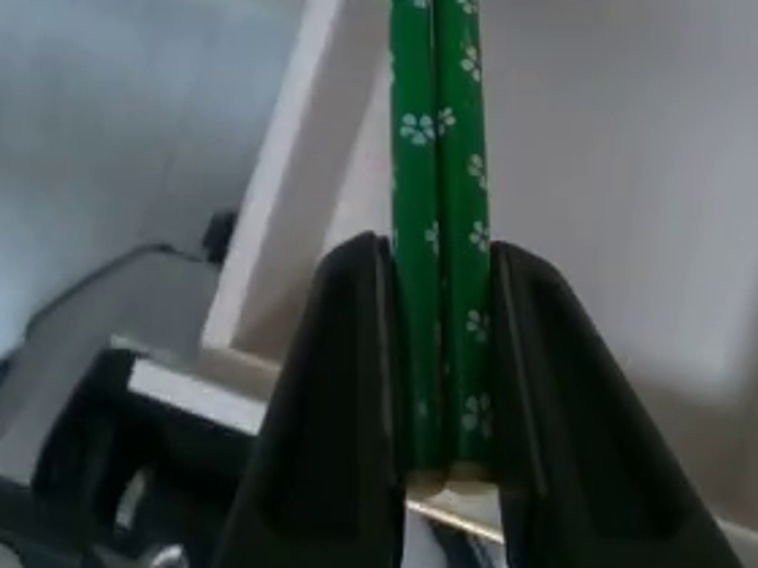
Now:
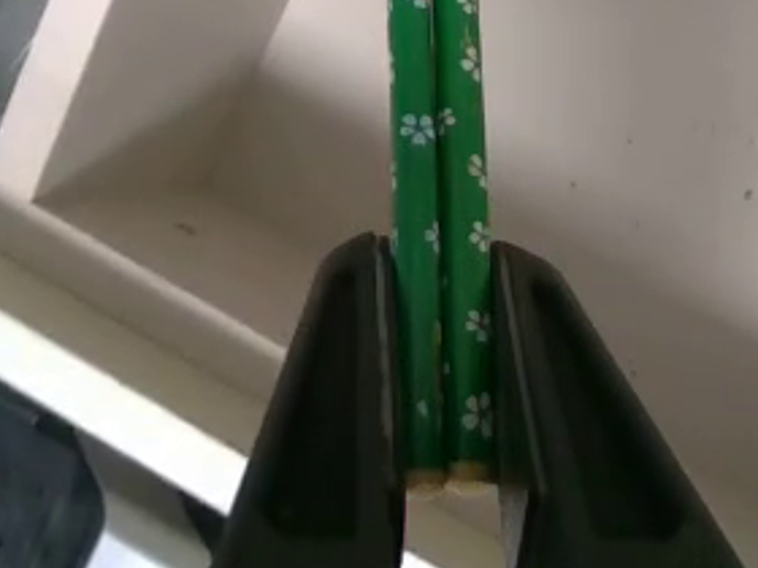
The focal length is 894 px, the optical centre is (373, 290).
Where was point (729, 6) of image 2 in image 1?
[582, 192]
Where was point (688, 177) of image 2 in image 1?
[582, 287]
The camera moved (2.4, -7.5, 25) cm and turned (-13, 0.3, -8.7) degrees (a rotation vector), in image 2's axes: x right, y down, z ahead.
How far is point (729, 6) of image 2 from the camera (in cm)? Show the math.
Same point in image 1: (582, 192)
Lens distortion: small
Corrected for the turn = (582, 192) rotated by (13, -0.3, 8.7) degrees = (616, 14)
Disparity in x = 616 - 729 = -113 px
Pixels from centre = 616 - 373 = 243 px
Depth = (focal length * move right - pixels from centre * move ahead) / disparity = (894 * 2.4 - 243 * 25) / (-113) = (2145.6 - 6075) / (-113) = -3929.4 / (-113) = 34.8 cm
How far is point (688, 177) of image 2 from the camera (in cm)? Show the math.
Same point in image 1: (582, 287)
Lens distortion: small
Corrected for the turn = (582, 287) rotated by (13, -0.3, 8.7) degrees = (595, 114)
Disparity in x = 595 - 688 = -93 px
Pixels from centre = 595 - 373 = 222 px
Depth = (focal length * move right - pixels from centre * move ahead) / disparity = (894 * 2.4 - 222 * 25) / (-93) = (2145.6 - 5550) / (-93) = -3404.4 / (-93) = 36.6 cm
